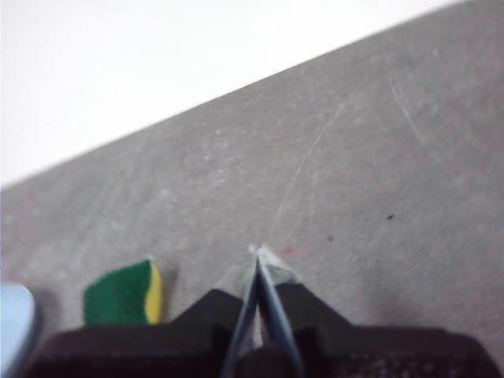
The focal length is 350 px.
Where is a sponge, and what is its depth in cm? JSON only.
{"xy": [124, 294], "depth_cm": 29.3}
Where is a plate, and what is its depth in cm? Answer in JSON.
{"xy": [14, 323], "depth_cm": 37.1}
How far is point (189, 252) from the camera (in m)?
0.362
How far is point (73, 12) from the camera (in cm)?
66.4
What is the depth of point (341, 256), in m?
0.283
